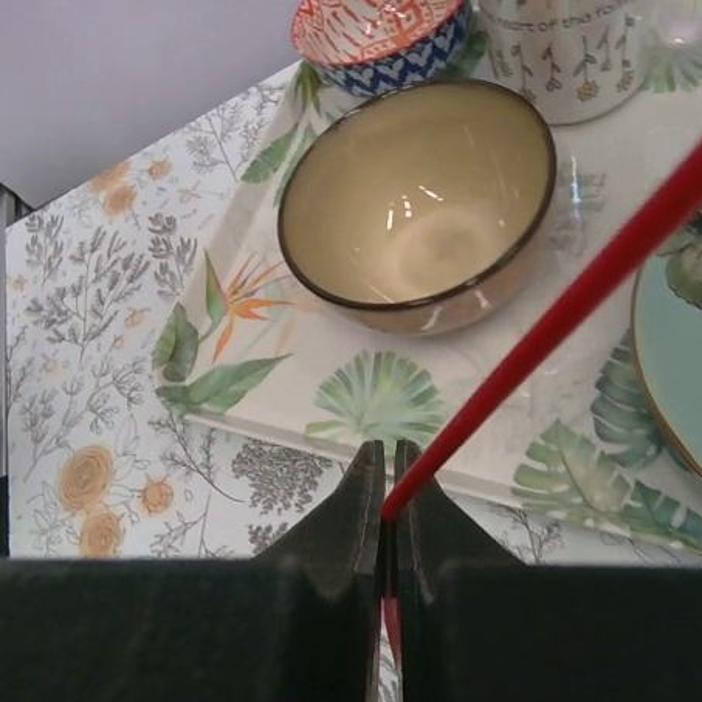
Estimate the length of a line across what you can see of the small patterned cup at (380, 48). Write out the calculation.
Physical span ≈ 10.1 cm
Endpoints: (296, 48), (462, 48)
Span in pixels = 462 − 296 = 166 px
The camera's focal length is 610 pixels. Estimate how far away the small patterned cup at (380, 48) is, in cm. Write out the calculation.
Distance = focal length × physical span ÷ span in pixels = 610 × 10.1 ÷ 166 = 37.1 cm
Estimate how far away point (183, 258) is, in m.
0.41
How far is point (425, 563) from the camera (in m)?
0.07
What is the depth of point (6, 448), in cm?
38.6
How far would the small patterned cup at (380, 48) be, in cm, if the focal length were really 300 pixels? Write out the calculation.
Distance = focal length × physical span ÷ span in pixels = 300 × 10.1 ÷ 166 = 18.3 cm
